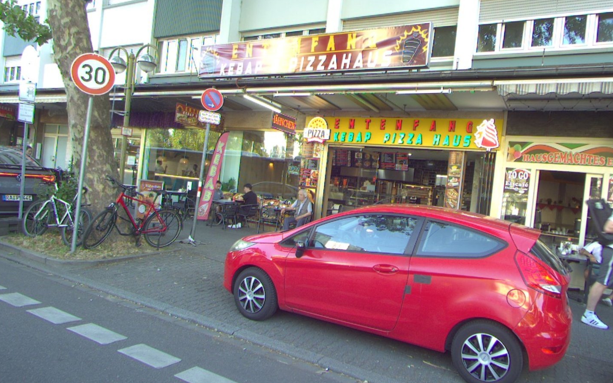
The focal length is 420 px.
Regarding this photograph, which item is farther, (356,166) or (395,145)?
(356,166)

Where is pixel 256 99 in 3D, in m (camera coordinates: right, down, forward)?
(-1.26, -2.24, 10.87)

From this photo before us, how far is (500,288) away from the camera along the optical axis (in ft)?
11.6

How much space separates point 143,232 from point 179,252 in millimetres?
695

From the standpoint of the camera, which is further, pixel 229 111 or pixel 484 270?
pixel 229 111

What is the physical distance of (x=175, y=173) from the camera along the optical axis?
871 inches

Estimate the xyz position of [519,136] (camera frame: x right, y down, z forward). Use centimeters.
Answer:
(444, -111, 866)

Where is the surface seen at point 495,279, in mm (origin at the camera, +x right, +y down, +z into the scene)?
(1637, 735, 3581)

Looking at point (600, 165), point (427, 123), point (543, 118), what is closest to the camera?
point (600, 165)

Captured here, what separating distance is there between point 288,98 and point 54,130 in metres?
13.2

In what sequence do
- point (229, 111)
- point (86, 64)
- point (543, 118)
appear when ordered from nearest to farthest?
point (86, 64)
point (543, 118)
point (229, 111)

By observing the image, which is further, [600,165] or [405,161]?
[405,161]

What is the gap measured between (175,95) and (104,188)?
457 centimetres

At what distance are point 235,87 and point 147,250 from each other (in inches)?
179

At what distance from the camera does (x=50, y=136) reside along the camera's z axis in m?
18.9

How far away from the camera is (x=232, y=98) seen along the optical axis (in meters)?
11.5

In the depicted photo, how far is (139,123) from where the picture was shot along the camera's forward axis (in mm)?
15082

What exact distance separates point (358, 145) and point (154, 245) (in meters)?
5.40

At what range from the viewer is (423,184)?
15.7m

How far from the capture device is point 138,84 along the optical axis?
495 inches

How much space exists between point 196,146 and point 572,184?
1665 centimetres

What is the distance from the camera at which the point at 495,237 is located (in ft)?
12.2

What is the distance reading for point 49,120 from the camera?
18697 mm
